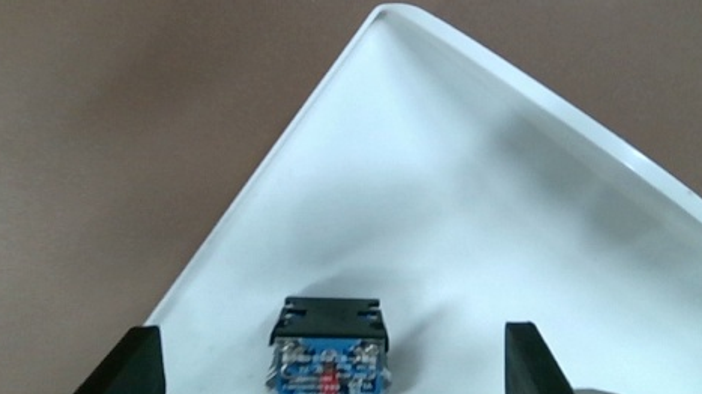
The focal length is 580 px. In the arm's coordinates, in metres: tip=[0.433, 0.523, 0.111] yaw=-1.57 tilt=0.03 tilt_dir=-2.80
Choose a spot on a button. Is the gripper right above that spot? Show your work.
Button: pixel (328, 376)
Where the gripper would land: (338, 279)
Gap right in the picture ≈ -0.002 m
Gap up in the picture ≈ -0.015 m
Picture right, in the arm's axes = (cos(yaw), sin(yaw)) = (cos(-1.57), sin(-1.57)) = (0.001, -1.000)
Picture up, in the arm's axes = (-sin(yaw), cos(yaw)) = (1.000, 0.001)
Move = gap right · picture right + gap up · picture up = -0.002 · (0.001, -1.000) + (-0.015) · (1.000, 0.001) = (-0.015, 0.002) m
Target = tip + move = (0.433, 0.523) + (-0.015, 0.002) = (0.418, 0.525) m
Distance to move = √((-0.015)² + 0.002²) = 0.015 m
Lined up (within 0.02 m)? 0.015 < 0.02, so yes
